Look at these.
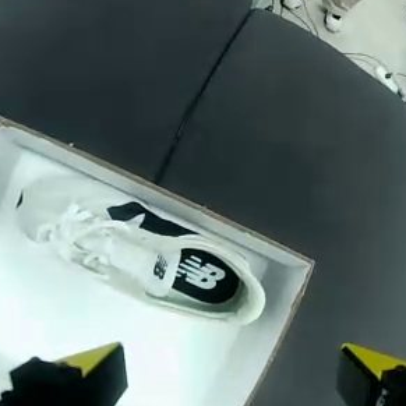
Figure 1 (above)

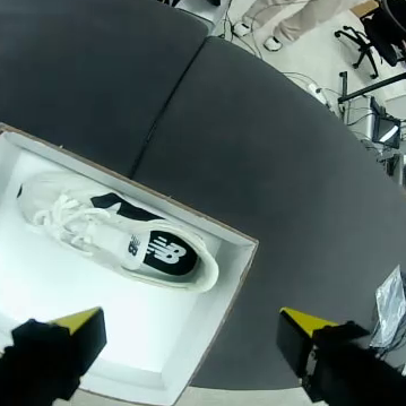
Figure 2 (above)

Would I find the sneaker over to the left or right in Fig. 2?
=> left
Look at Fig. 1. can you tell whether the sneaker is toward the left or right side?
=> right
